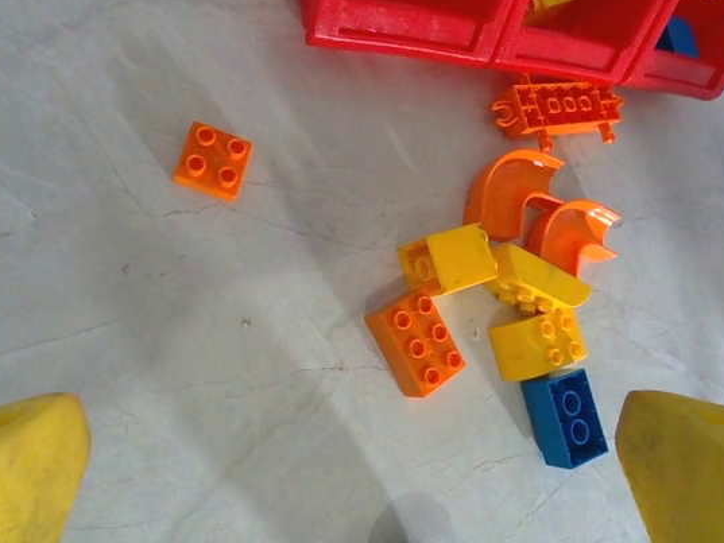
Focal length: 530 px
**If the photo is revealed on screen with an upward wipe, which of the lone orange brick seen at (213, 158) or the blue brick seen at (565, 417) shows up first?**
the blue brick

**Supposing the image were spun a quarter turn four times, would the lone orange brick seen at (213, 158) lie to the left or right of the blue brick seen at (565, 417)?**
left

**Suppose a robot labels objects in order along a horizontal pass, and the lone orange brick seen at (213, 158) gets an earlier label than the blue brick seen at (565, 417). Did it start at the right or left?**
left

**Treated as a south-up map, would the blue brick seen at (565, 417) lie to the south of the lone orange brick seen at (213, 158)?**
no

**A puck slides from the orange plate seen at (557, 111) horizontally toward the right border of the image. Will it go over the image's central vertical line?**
no

